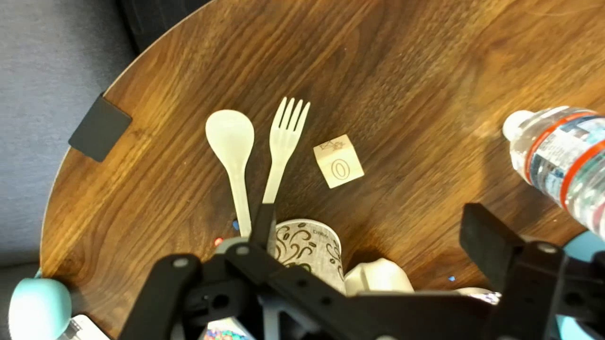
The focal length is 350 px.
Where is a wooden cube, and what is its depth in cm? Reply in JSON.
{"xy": [339, 163], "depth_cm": 27.4}
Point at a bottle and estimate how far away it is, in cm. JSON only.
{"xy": [557, 153], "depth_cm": 21.9}
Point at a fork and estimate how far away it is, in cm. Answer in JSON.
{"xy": [286, 134], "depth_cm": 28.3}
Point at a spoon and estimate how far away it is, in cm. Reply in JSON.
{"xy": [230, 134], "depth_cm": 27.4}
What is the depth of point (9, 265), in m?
1.131
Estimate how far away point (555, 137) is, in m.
0.225
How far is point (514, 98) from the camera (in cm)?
28.8
